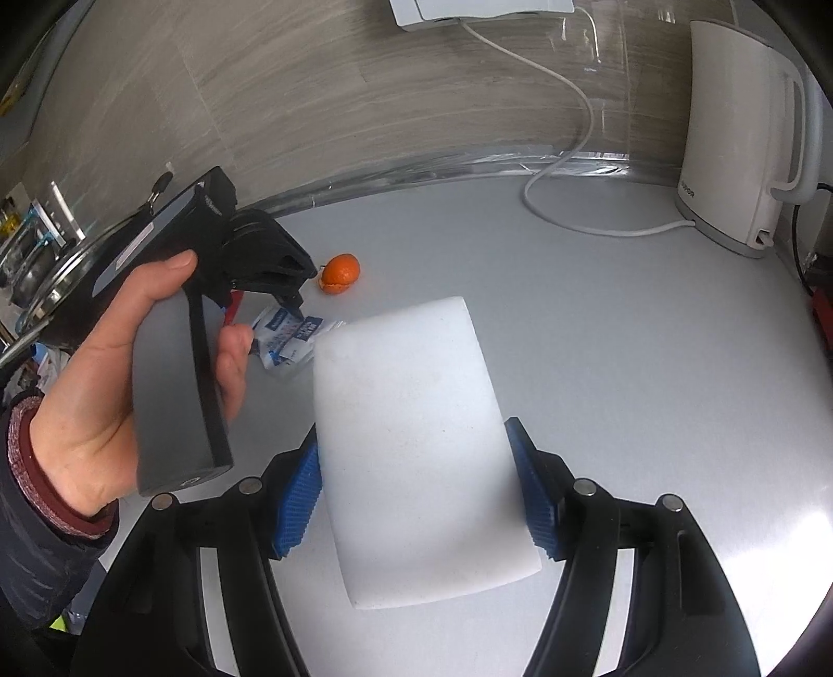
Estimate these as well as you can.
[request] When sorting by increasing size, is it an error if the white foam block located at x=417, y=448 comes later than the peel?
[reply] no
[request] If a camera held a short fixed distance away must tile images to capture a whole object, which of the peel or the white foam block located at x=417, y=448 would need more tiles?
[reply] the white foam block
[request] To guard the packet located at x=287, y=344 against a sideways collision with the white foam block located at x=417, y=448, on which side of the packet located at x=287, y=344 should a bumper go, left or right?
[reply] right
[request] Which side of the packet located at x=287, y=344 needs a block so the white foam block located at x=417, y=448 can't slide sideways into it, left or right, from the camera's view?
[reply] right
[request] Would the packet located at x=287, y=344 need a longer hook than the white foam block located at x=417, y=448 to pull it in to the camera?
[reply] yes
